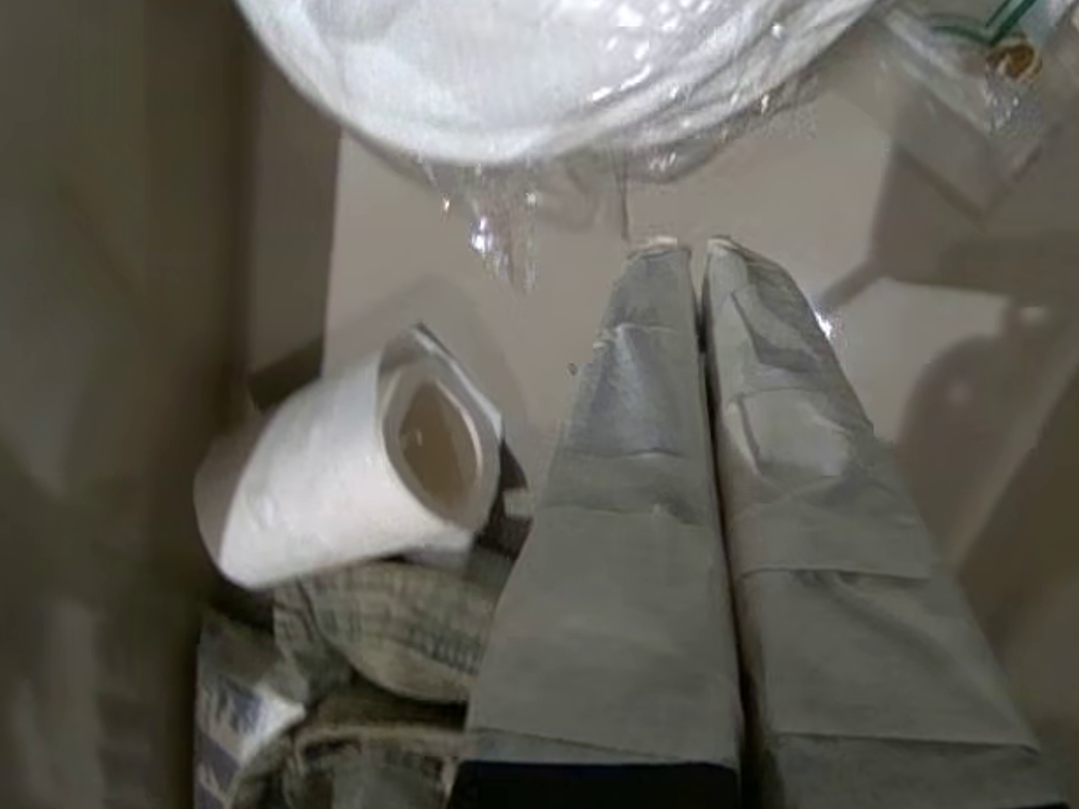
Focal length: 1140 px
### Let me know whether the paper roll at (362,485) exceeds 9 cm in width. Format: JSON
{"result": false}

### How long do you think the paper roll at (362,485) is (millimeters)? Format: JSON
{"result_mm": 116}

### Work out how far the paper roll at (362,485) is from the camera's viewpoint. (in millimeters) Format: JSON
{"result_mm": 369}

